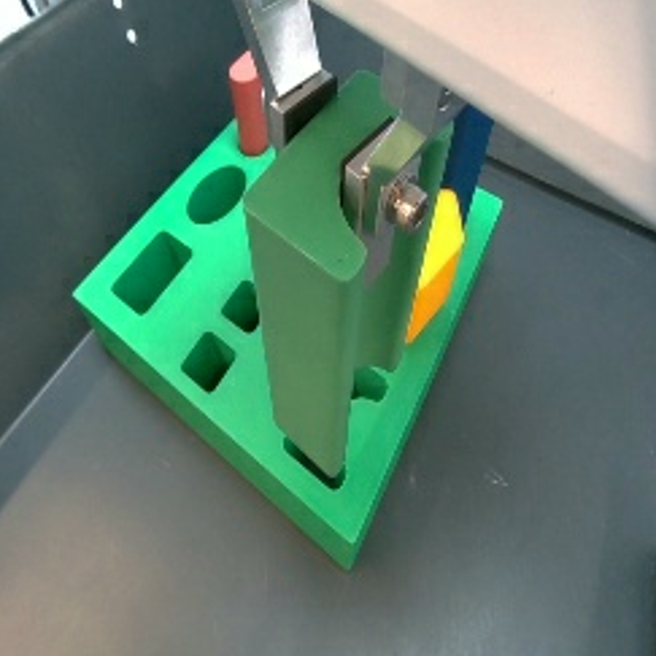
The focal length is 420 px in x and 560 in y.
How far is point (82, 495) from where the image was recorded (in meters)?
0.27

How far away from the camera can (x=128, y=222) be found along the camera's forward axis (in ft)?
1.14

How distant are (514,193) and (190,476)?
13.49 inches

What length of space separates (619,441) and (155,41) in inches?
16.36

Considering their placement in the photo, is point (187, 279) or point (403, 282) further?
point (187, 279)

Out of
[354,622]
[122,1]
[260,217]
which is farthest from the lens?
[122,1]

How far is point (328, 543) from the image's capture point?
246 mm

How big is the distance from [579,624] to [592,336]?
163 millimetres

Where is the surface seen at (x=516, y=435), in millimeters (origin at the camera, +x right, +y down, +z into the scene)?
(131, 57, 298)

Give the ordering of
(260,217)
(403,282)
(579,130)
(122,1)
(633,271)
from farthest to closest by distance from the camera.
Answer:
(633,271) > (122,1) > (403,282) > (260,217) > (579,130)

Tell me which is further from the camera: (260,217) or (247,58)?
(247,58)

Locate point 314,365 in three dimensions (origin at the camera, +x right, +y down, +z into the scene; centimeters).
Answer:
(-0.5, 0.9, 13.9)

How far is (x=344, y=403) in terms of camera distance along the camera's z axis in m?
0.15

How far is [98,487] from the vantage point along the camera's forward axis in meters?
0.28

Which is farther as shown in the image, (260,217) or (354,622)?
(354,622)

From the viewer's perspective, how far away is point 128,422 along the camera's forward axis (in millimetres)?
298

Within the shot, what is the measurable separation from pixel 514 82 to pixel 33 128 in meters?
0.32

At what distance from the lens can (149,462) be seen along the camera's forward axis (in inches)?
11.23

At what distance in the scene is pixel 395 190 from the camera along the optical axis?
0.372 feet

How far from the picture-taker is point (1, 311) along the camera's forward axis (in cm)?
27.8

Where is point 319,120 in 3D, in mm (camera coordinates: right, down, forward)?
(-3, -48, 130)

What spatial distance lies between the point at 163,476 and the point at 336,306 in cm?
21.7

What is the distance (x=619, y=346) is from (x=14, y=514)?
0.44 m
